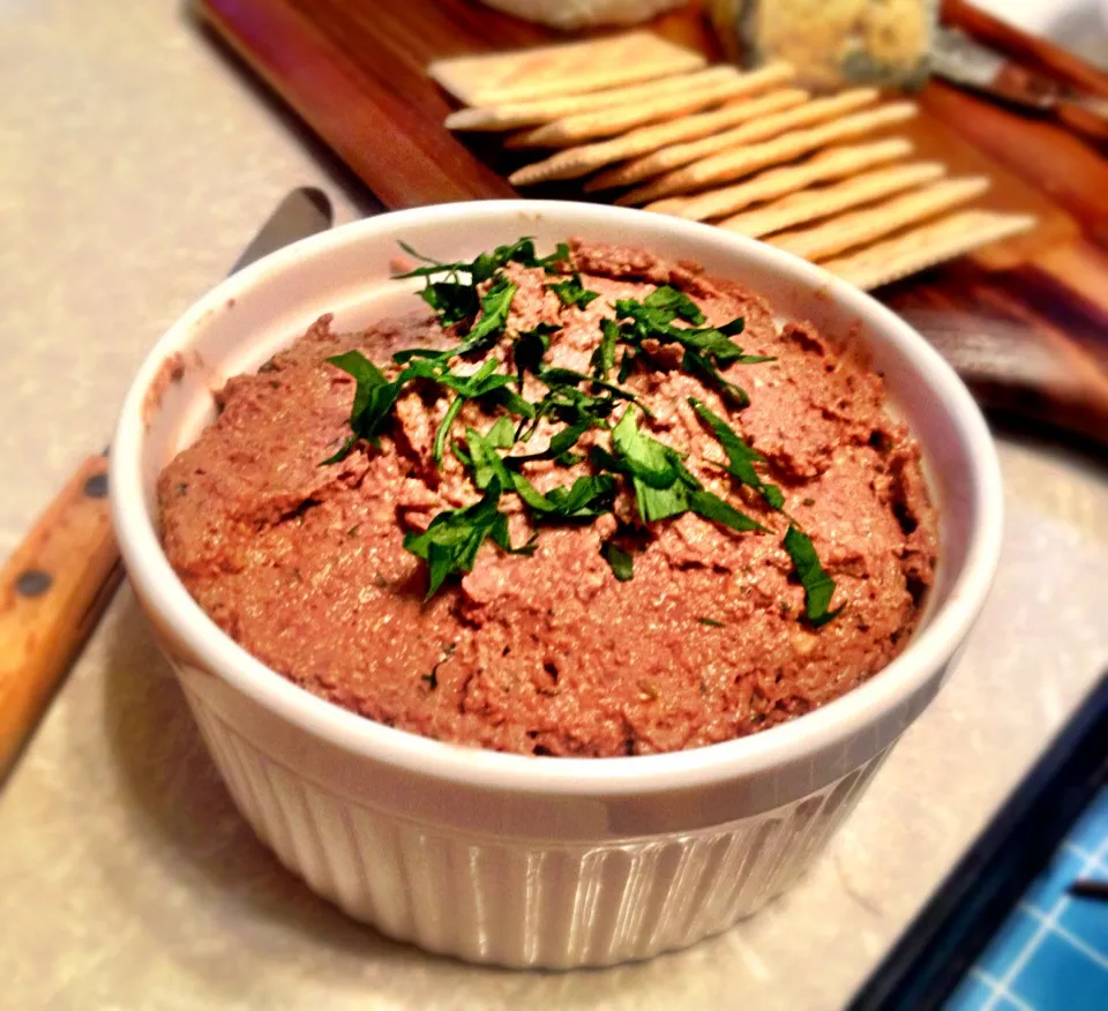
Work out how far the stack of cracker @ 728,151 is from the camera's viewpoint. Answer in a sentence. The distance from the camera to the stack of cracker @ 728,151 is 10.9 inches.
Give me the range from the camera to the cracker @ 768,152. Answer in a sentence. The scene depth at the cracker @ 768,152 is 10.8 inches.
Identify whichever of the square cracker @ 563,68 and the surface at 25,866 lies farther from the camera. Answer in a sentence. In this photo, of the square cracker @ 563,68 and the surface at 25,866, the more distant one is the square cracker @ 563,68.
